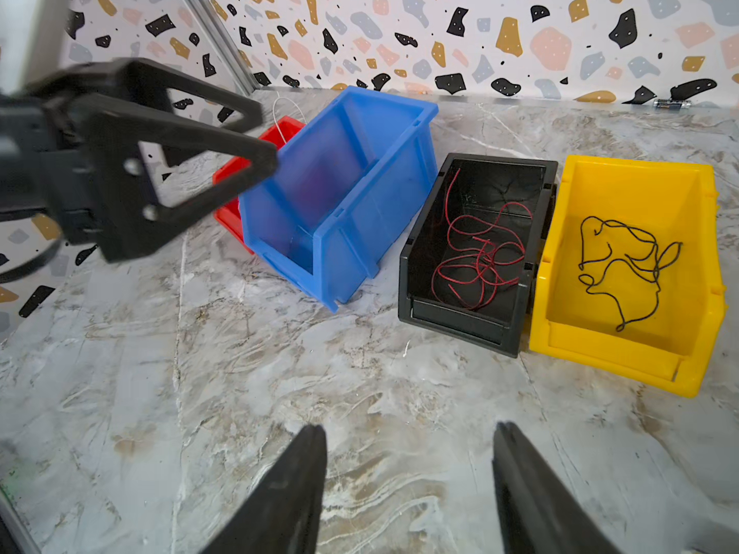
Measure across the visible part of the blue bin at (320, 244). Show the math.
Real span ~ 25.3 cm
Edge pixels: (278, 271), (420, 101)
Span in pixels = sqrt((420 - 278)**2 + (271 - 101)**2) = 222 px
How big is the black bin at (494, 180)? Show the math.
Real span ~ 18.3 cm
Edge pixels: (452, 335), (495, 157)
Span in pixels = sqrt((495 - 452)**2 + (335 - 157)**2) = 183 px
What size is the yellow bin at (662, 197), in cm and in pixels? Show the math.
Real span ~ 18.5 cm
Edge pixels: (611, 371), (663, 162)
Span in pixels = sqrt((663 - 611)**2 + (371 - 162)**2) = 215 px
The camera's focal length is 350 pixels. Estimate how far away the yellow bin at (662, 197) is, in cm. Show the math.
Depth = focal length * real span / span in pixels = 350 * 18.5 / 215 = 30.1 cm
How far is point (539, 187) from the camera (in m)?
0.37
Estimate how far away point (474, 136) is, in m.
0.53
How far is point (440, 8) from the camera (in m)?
0.54
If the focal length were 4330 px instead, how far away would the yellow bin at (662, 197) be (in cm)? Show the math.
Depth = focal length * real span / span in pixels = 4330 * 18.5 / 215 = 372.6 cm
